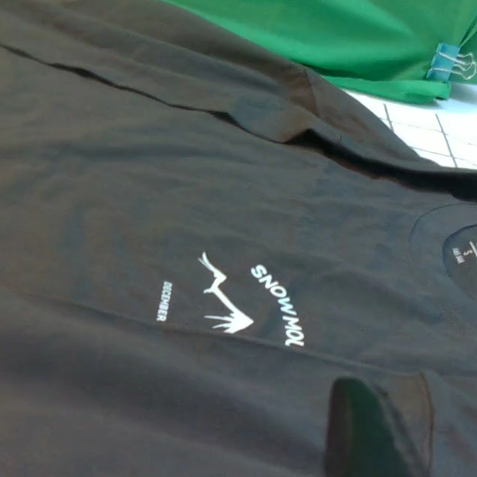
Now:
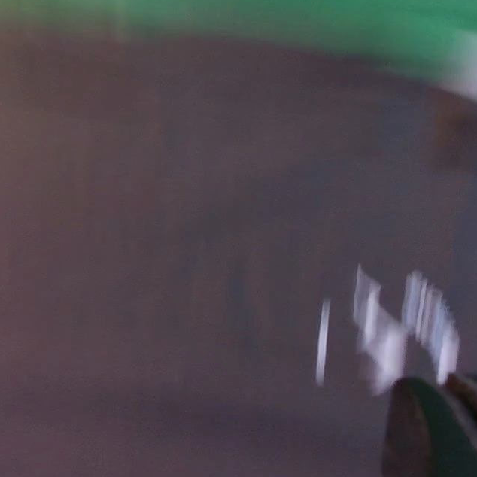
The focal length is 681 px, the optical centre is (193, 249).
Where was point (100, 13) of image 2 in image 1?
out of view
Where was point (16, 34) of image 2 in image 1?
out of view
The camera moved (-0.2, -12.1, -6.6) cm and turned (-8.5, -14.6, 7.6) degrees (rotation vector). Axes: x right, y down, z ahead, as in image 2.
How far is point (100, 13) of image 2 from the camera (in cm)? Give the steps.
Same point in image 1: out of view, so can't triangulate
Estimated depth ≈ 64.2 cm
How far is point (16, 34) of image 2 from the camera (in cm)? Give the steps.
Same point in image 1: out of view, so can't triangulate
Estimated depth ≈ 66.7 cm
